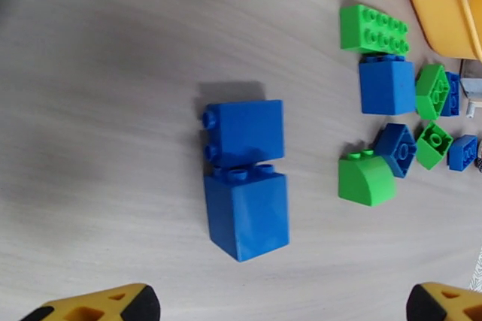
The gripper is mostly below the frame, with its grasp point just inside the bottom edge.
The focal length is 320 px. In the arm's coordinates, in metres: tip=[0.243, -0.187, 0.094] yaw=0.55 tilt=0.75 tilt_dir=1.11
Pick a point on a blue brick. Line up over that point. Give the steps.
Blue brick: at (247, 199)
Where the gripper would land: (173, 235)
Gap right in the image ≈ 0.026 m
Gap up in the image ≈ 0.023 m
Image right, in the arm's axes = (cos(yaw), sin(yaw)) = (cos(0.55), sin(0.55)) = (0.853, 0.523)
Image up, in the arm's axes = (-sin(yaw), cos(yaw)) = (-0.523, 0.853)
Move = gap right × image right + gap up × image up = 0.026 × (0.853, 0.523) + 0.023 × (-0.523, 0.853) = (0.010, 0.033) m
New position = tip + move = (0.243, -0.187) + (0.010, 0.033) = (0.253, -0.154) m
Distance to move = √(0.010² + 0.033²) = 0.034 m
Lined up to begin with (within 0.02 m)? 0.034 ≥ 0.02, so no
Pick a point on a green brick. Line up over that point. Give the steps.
Green brick: at (368, 31)
Where the gripper would land: (173, 235)
Gap right in the image ≈ 0.127 m
Gap up in the image ≈ 0.125 m
Image right, in the arm's axes = (cos(yaw), sin(yaw)) = (cos(0.55), sin(0.55)) = (0.853, 0.523)
Image up, in the arm's axes = (-sin(yaw), cos(yaw)) = (-0.523, 0.853)
Move = gap right × image right + gap up × image up = 0.127 × (0.853, 0.523) + 0.125 × (-0.523, 0.853) = (0.043, 0.173) m
New position = tip + move = (0.243, -0.187) + (0.043, 0.173) = (0.286, -0.014) m
Distance to move = √(0.043² + 0.173²) = 0.178 m
Lined up to begin with (within 0.02 m)? 0.178 ≥ 0.02, so no
